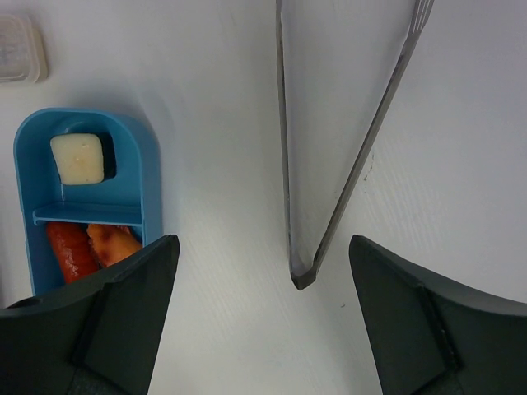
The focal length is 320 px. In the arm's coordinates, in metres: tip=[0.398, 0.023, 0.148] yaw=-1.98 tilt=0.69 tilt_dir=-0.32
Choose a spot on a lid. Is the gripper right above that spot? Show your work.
Lid: pixel (19, 53)
Going straight down, the gripper lands at: (277, 195)
Error right in the picture ≈ -0.204 m
Error up in the picture ≈ 0.118 m
Picture right, in the arm's axes = (cos(yaw), sin(yaw)) = (cos(-1.98), sin(-1.98)) = (-0.398, -0.917)
Picture up, in the arm's axes = (-sin(yaw), cos(yaw)) = (0.917, -0.398)
Move = error right · picture right + error up · picture up = -0.204 · (-0.398, -0.917) + 0.118 · (0.917, -0.398) = (0.189, 0.140) m
Target = tip + move = (0.398, 0.023) + (0.189, 0.140) = (0.587, 0.163) m
Distance to move = √(0.189² + 0.140²) = 0.235 m
Lined up (within 0.02 m)? 0.235 ≥ 0.02, so no
